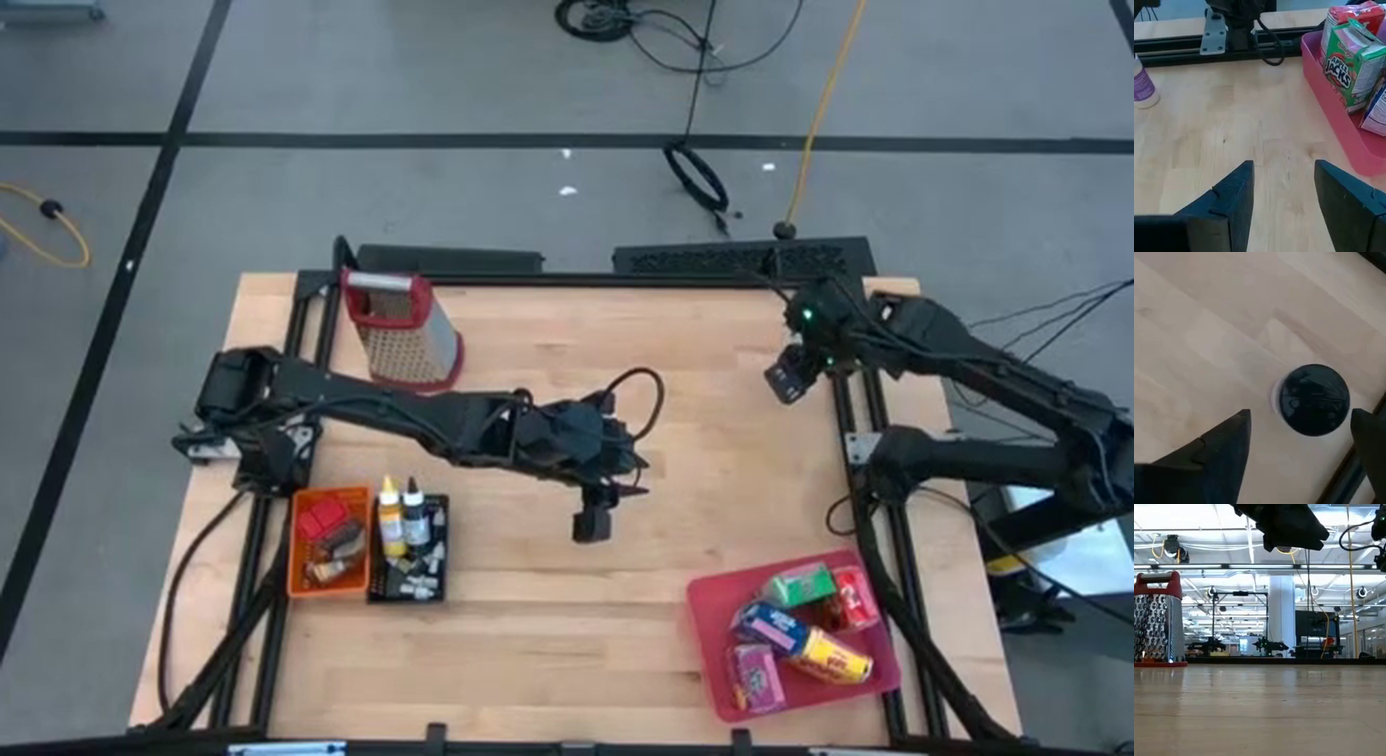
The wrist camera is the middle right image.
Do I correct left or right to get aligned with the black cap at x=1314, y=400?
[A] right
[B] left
[A] right
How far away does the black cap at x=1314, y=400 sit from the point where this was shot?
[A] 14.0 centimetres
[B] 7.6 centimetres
[A] 14.0 centimetres
